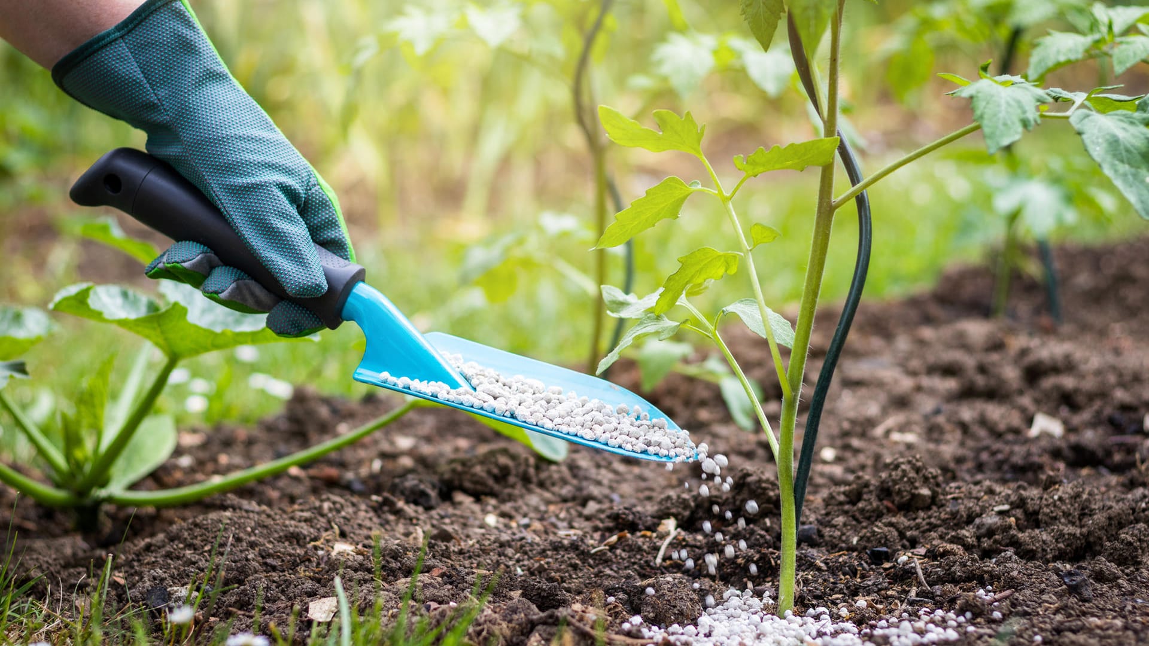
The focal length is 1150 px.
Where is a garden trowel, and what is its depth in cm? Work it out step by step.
Pixel: (342, 295)
Edges: (88, 171), (659, 456)
Apparent span = √((659 - 88)² + (456 - 171)²) = 638 px
True span ≈ 30.9 cm
Depth = focal length × true span / apparent span = 1150 × 30.9 / 638 = 55.7 cm
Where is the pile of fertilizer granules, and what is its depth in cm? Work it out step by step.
Pixel: (559, 411)
Edges: (382, 374), (696, 450)
Apparent span = √((696 - 382)² + (450 - 374)²) = 323 px
True span ≈ 15.2 cm
Depth = focal length × true span / apparent span = 1150 × 15.2 / 323 = 54.1 cm
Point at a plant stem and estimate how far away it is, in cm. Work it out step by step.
Pixel: (255, 470)
Edges: (106, 500), (430, 404)
Apparent span = √((430 - 106)² + (500 - 404)²) = 338 px
True span ≈ 18.3 cm
Depth = focal length × true span / apparent span = 1150 × 18.3 / 338 = 62.3 cm
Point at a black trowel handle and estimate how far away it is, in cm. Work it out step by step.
Pixel: (198, 222)
Edges: (92, 167), (344, 298)
Apparent span = √((344 - 92)² + (298 - 167)²) = 284 px
True span ≈ 13.6 cm
Depth = focal length × true span / apparent span = 1150 × 13.6 / 284 = 55.1 cm
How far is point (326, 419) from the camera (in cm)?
78.4
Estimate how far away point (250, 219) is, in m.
0.543
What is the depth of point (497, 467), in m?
0.669
